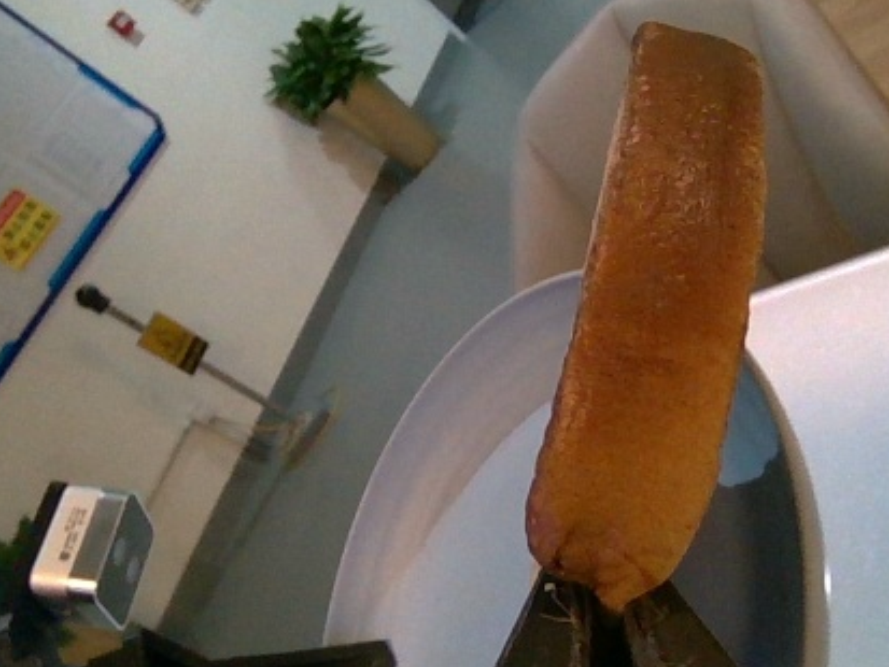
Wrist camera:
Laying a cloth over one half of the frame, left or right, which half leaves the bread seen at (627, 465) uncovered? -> left
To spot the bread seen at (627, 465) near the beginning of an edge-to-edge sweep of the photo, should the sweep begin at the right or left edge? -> right
